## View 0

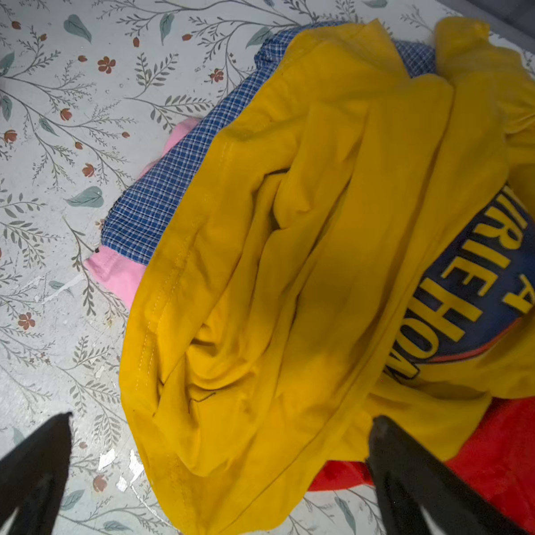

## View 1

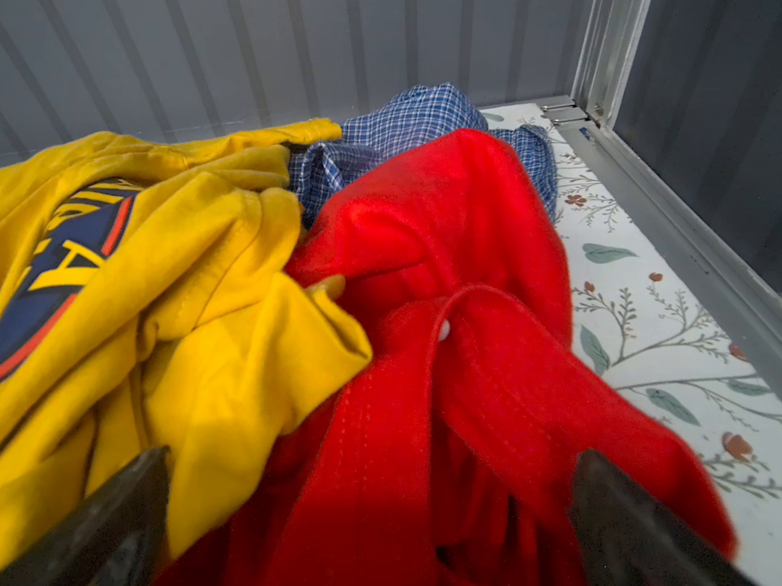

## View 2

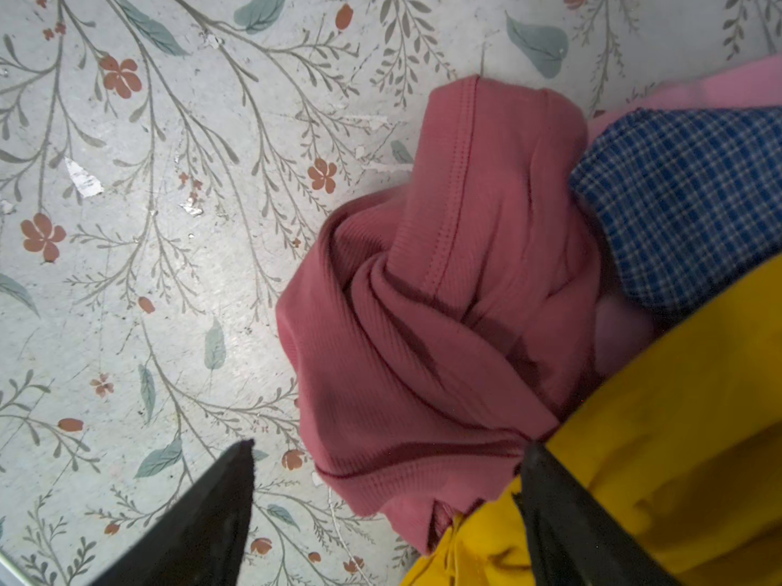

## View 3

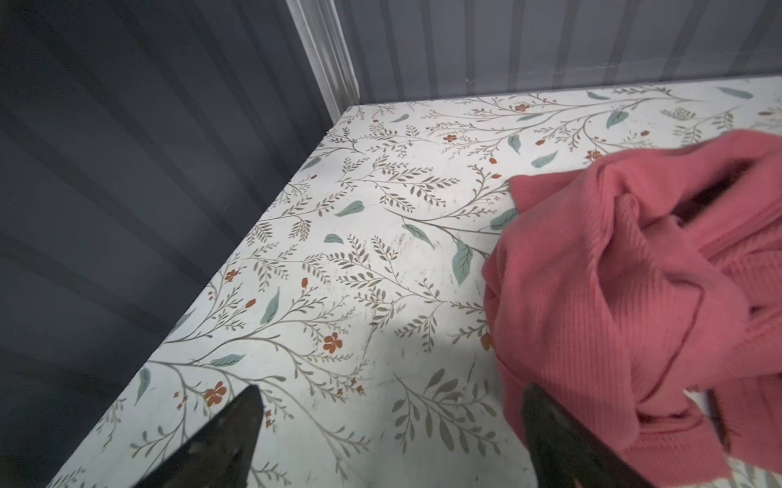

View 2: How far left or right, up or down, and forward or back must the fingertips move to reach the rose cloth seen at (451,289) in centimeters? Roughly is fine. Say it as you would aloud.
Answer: right two centimetres; up two centimetres; forward four centimetres
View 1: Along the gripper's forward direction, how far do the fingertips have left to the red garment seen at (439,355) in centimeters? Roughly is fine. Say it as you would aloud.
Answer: three centimetres
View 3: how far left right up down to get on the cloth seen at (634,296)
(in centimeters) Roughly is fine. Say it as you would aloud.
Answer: right nine centimetres; up three centimetres
